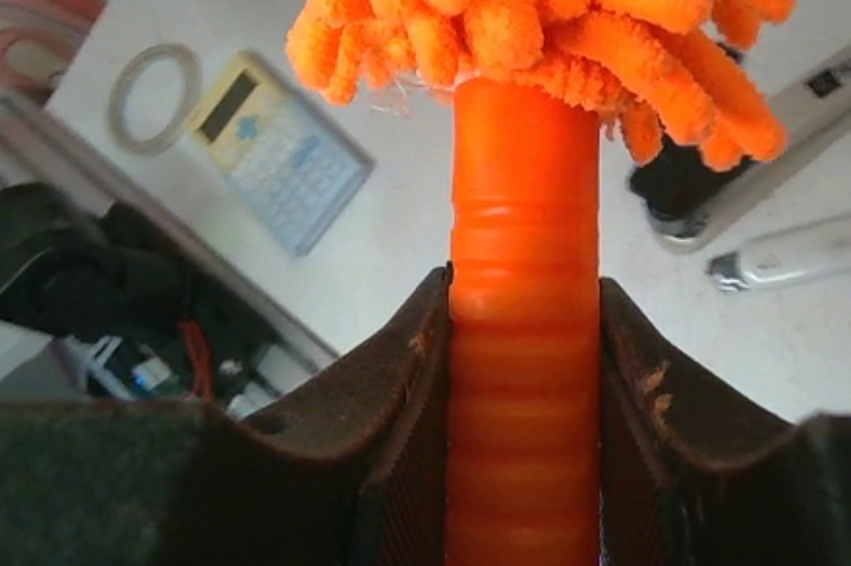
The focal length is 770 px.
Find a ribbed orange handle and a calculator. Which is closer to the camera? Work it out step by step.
Ribbed orange handle: at (525, 296), depth ≈ 11.4 cm
Calculator: at (265, 138), depth ≈ 55.1 cm
Compare the depths: 11.4 < 55.1
Closer to the camera: ribbed orange handle
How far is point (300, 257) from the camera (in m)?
0.534
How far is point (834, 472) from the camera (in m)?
0.036
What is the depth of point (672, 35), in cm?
11.5
